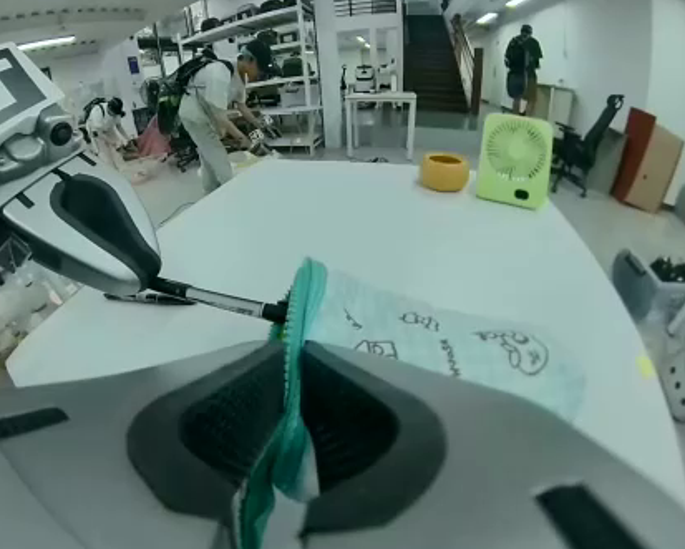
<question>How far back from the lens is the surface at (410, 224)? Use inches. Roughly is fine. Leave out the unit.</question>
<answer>15</answer>
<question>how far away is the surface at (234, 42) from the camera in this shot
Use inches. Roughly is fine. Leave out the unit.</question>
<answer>94</answer>
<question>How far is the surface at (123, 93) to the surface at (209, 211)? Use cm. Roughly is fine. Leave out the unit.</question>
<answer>629</answer>
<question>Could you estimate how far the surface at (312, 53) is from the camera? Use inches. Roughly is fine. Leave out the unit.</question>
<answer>94</answer>
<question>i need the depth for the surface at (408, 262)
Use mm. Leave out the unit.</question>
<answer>325</answer>
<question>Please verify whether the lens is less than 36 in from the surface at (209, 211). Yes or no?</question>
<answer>yes</answer>
